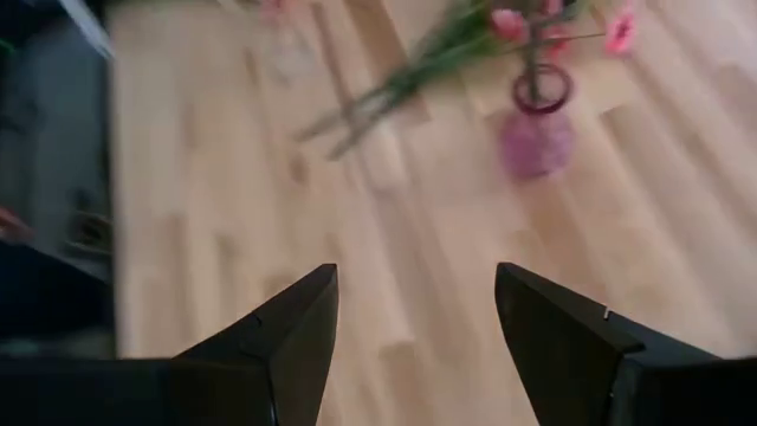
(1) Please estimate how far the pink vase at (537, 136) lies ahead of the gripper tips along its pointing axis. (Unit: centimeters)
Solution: That'd be 25.3 centimeters.
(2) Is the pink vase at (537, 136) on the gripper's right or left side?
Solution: Hmm, right.
